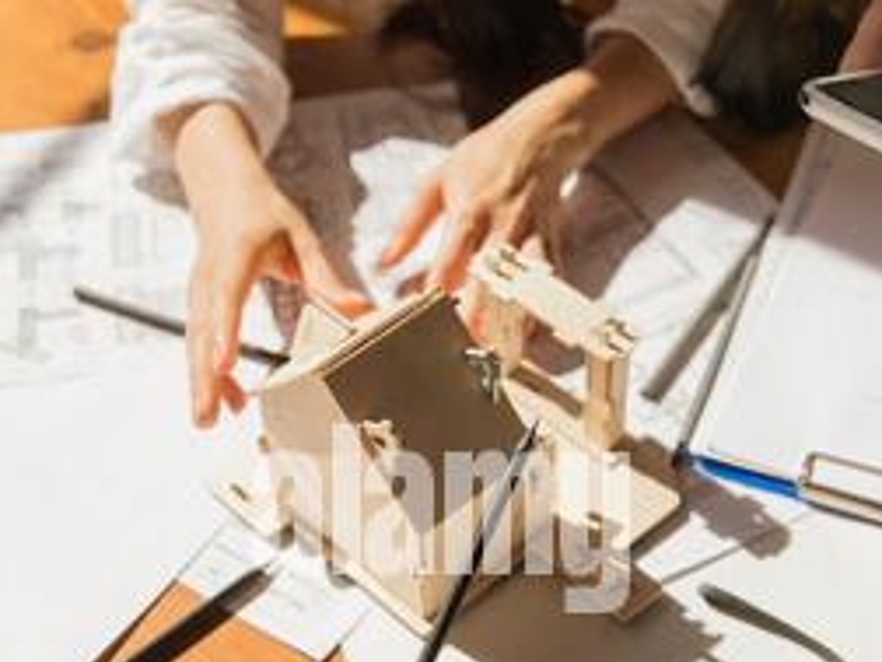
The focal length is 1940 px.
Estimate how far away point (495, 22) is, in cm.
92.7
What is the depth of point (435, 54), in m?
0.965
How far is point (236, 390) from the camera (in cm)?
80.6
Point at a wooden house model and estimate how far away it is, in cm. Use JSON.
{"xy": [449, 439], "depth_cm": 69.6}
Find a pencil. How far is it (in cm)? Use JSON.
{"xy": [463, 579], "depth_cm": 69.5}
